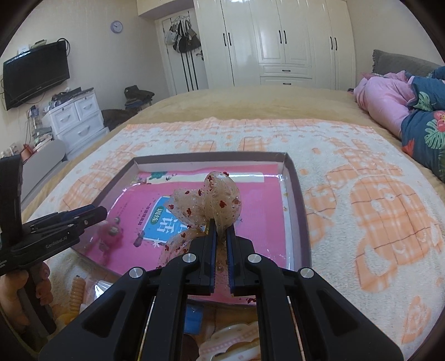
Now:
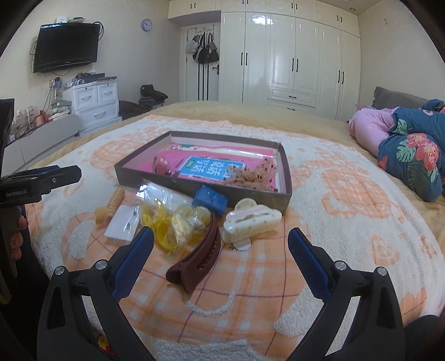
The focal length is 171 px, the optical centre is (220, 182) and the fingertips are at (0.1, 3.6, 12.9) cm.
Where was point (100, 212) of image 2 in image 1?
[65, 315]
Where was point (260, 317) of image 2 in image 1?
out of view
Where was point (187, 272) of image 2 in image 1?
out of view
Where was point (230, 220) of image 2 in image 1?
[205, 356]
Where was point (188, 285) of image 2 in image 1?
out of view
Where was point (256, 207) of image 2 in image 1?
[247, 329]
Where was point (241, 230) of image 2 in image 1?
out of view
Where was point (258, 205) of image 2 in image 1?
[249, 325]
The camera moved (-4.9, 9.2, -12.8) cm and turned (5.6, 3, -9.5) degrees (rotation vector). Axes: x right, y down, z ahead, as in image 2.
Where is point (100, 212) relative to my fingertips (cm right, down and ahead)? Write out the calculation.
Match in image 1: (65, 315)
Lens distortion: too large to triangulate
Depth ≈ 18.8 cm
Right of the camera ≈ -16.3 cm
Down from the camera ≈ 4.0 cm
From the fingertips = (right, down, depth) - fingertips = (-16.3, 4.0, 18.8) - (0.1, 3.6, 12.9) = (-16.4, 0.4, 5.9) cm
Between the fingers? no
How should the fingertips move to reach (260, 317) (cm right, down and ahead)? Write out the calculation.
Match in image 1: out of view, so can't triangulate
Depth ≈ 11.0 cm
Right of the camera ≈ 3.4 cm
Down from the camera ≈ 11.6 cm
From the fingertips = (right, down, depth) - fingertips = (3.4, 11.6, 11.0) - (0.1, 3.6, 12.9) = (3.3, 8.0, -1.9) cm
Between the fingers? no
